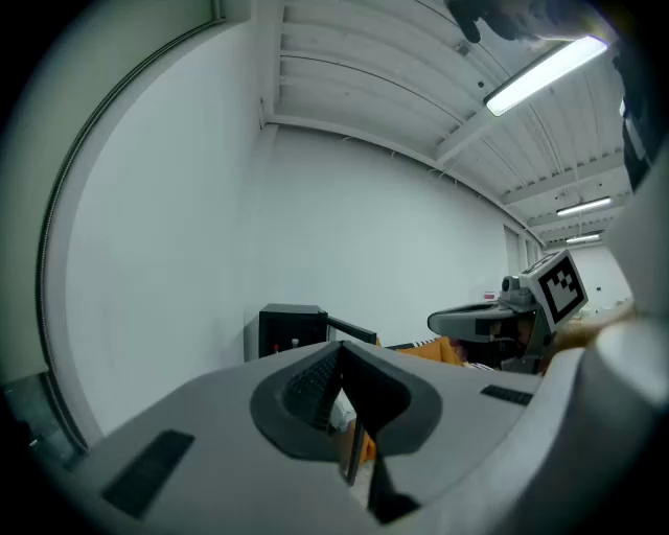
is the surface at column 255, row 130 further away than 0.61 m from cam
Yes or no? Yes.
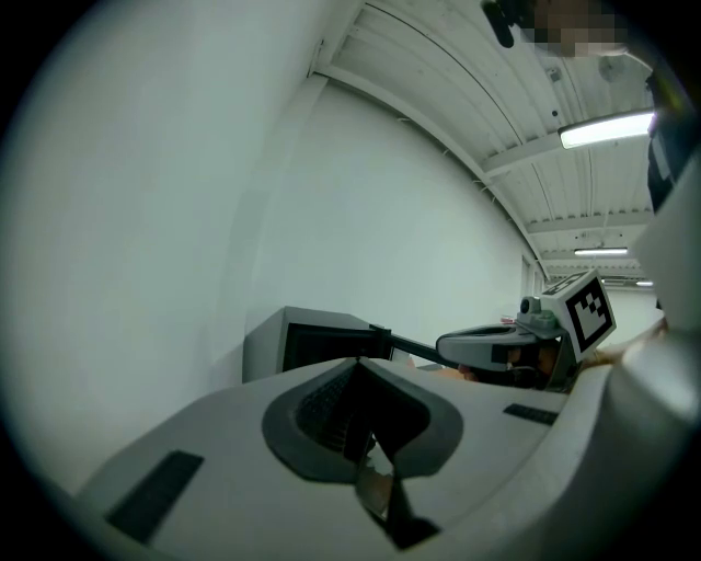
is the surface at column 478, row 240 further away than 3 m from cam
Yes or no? No.
